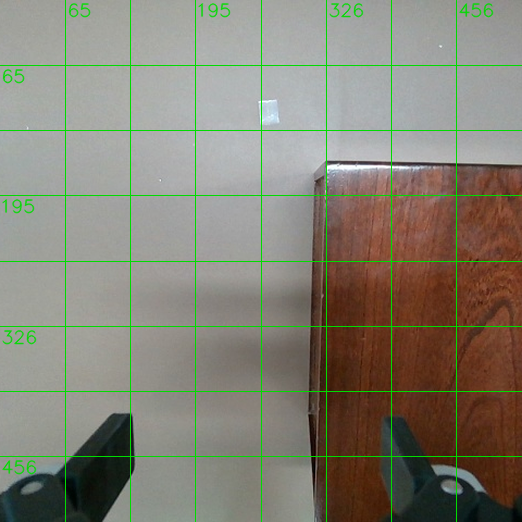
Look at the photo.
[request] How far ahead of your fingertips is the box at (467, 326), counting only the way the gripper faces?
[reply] ~7.9 inches
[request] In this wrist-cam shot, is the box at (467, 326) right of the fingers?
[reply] Yes
